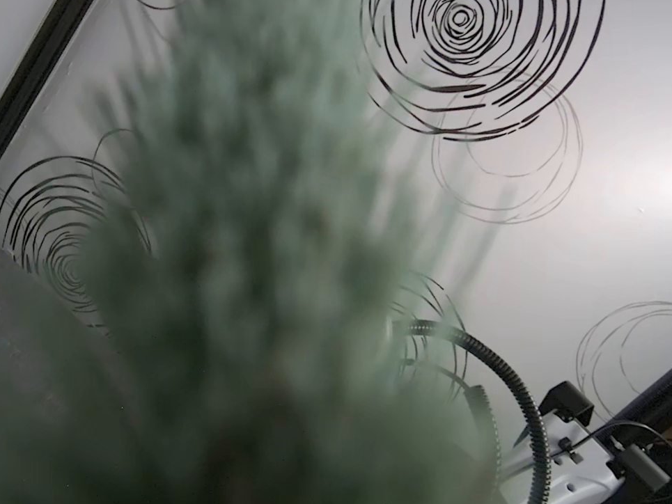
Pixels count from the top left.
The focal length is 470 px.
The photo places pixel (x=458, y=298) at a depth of 73.6 cm.
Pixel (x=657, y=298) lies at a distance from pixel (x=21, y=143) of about 98.9 cm.
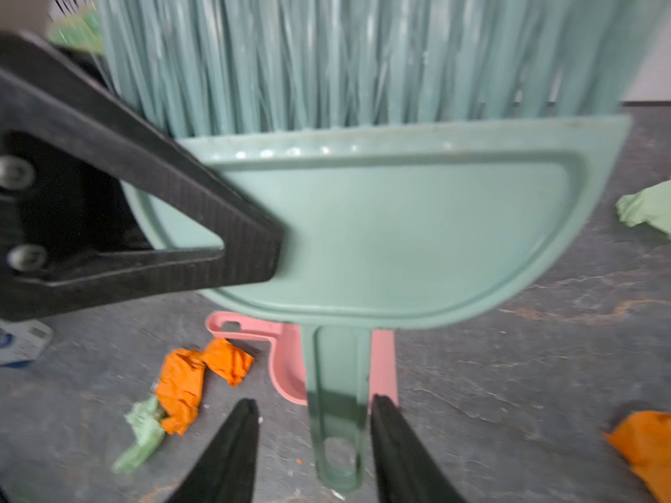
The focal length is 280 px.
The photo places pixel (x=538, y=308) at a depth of 29.6 cm.
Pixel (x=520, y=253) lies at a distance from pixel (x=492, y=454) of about 24.4 cm.
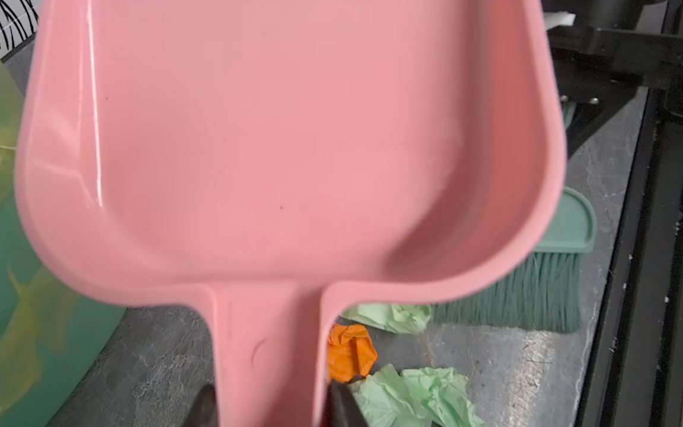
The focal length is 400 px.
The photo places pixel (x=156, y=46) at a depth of 12.0 cm.
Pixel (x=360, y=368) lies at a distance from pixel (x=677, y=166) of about 37.6 cm.
